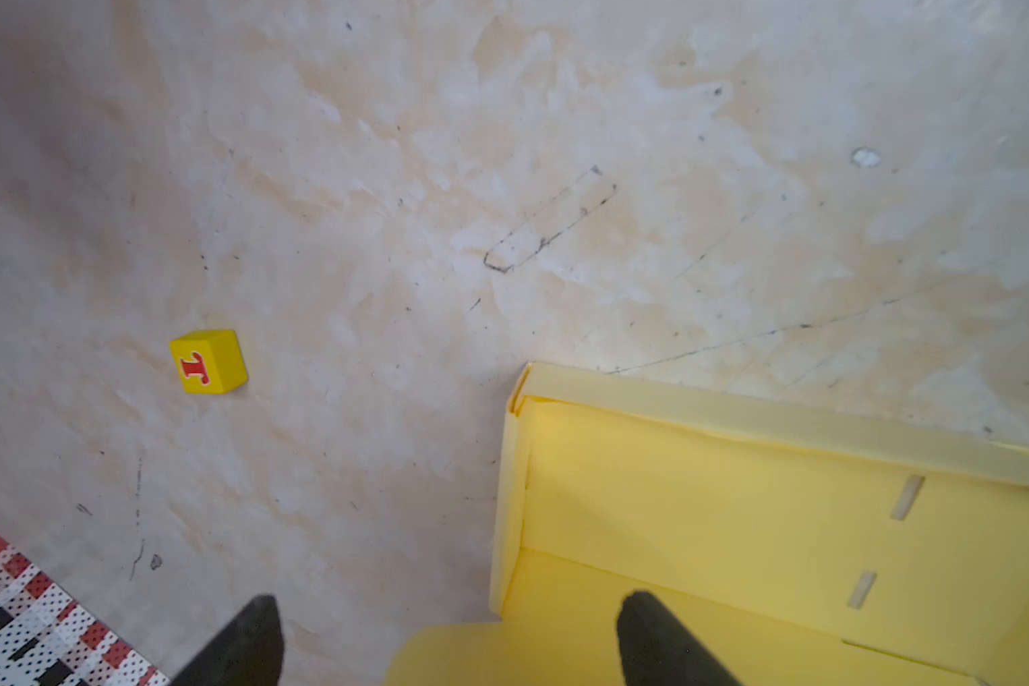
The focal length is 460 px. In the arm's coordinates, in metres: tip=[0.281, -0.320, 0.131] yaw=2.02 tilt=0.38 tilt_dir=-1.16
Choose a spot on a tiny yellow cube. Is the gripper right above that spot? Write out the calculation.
Tiny yellow cube: at (209, 355)
Going straight down, the gripper lands at: (547, 381)
Error right in the image ≈ -0.177 m
Error up in the image ≈ -0.019 m (as if seen from straight overhead; perspective puts the point's pixel above the landing spot)
Image right, in the arm's axes = (cos(yaw), sin(yaw)) = (cos(2.02), sin(2.02)) = (-0.434, 0.901)
Image up, in the arm's axes = (-sin(yaw), cos(yaw)) = (-0.901, -0.434)
Move = error right × image right + error up × image up = -0.177 × (-0.434, 0.901) + (-0.019) × (-0.901, -0.434) = (0.094, -0.151) m
Target = tip + move = (0.281, -0.320) + (0.094, -0.151) = (0.375, -0.471) m
Length of the move = √(0.094² + (-0.151)²) = 0.178 m
Lined up (within 0.02 m)? 0.178 ≥ 0.02, so no
